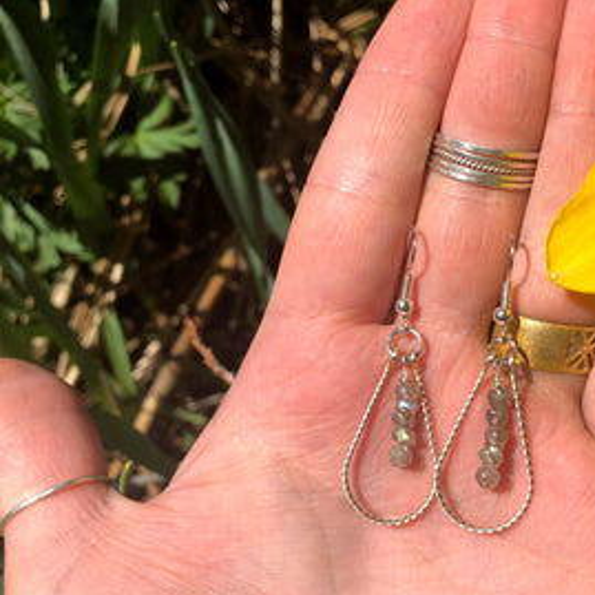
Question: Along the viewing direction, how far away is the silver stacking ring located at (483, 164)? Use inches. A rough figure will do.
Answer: In camera coordinates, the silver stacking ring located at (483, 164) has a depth of 12 inches.

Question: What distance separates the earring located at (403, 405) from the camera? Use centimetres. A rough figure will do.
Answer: In this image, the depth of the earring located at (403, 405) is roughly 30 centimetres.

